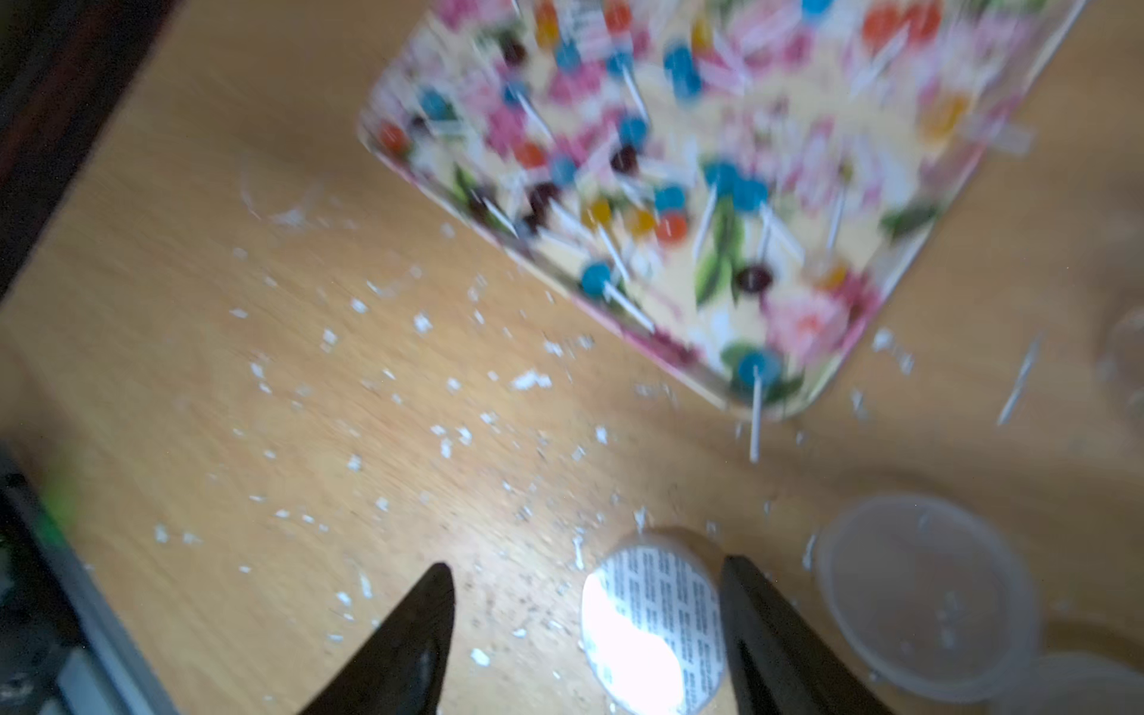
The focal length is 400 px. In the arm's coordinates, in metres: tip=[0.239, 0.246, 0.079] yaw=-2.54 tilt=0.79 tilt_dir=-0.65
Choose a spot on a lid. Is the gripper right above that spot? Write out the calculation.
Lid: pixel (656, 624)
Spot straight below the gripper: (633, 541)
Gap right in the image ≈ 0.008 m
Gap up in the image ≈ -0.026 m
Image right, in the arm's axes = (cos(yaw), sin(yaw)) = (cos(-2.54), sin(-2.54)) = (-0.824, -0.566)
Image up, in the arm's axes = (-sin(yaw), cos(yaw)) = (0.566, -0.824)
Move = gap right · image right + gap up · image up = 0.008 · (-0.824, -0.566) + (-0.026) · (0.566, -0.824) = (-0.021, 0.017) m
Target = tip + move = (0.239, 0.246) + (-0.021, 0.017) = (0.218, 0.263) m
Distance to move = √((-0.021)² + 0.017²) = 0.027 m
Lined up (within 0.02 m)? 0.027 ≥ 0.02, so no
